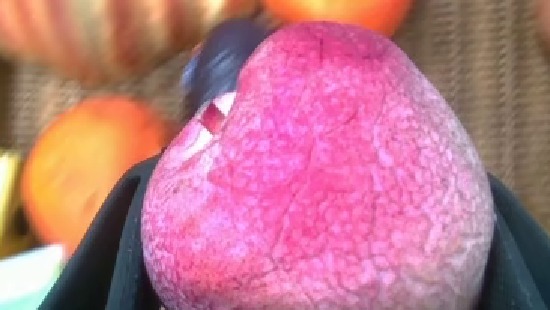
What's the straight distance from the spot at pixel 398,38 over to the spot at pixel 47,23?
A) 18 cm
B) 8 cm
A
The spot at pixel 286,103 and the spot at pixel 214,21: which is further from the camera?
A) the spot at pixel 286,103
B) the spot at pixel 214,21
B
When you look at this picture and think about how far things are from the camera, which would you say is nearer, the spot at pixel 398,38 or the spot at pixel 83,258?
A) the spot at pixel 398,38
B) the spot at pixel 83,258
B
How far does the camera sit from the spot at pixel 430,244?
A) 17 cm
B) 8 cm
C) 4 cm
B
